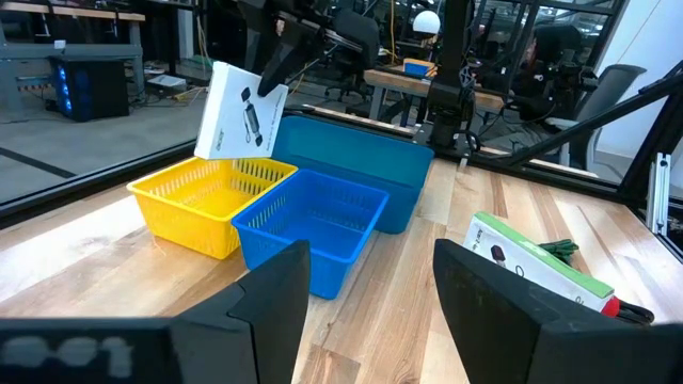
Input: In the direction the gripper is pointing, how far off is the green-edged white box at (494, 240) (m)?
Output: 0.173 metres
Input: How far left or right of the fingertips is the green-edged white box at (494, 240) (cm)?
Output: right 12.0 centimetres
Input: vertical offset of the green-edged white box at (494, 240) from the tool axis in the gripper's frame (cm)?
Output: down 8.4 centimetres
